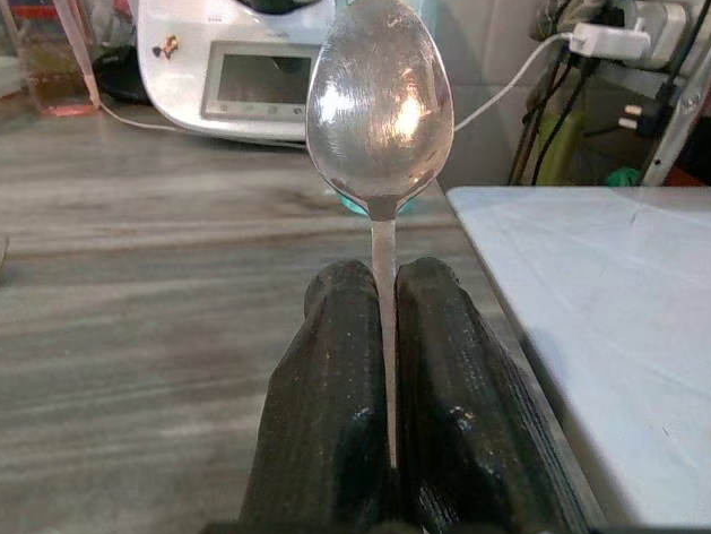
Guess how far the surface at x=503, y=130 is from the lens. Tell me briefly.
Looks like 78.0 cm.
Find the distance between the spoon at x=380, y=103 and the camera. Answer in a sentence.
It's 11.8 cm away.
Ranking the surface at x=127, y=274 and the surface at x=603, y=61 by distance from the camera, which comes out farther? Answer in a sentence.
That would be the surface at x=603, y=61.
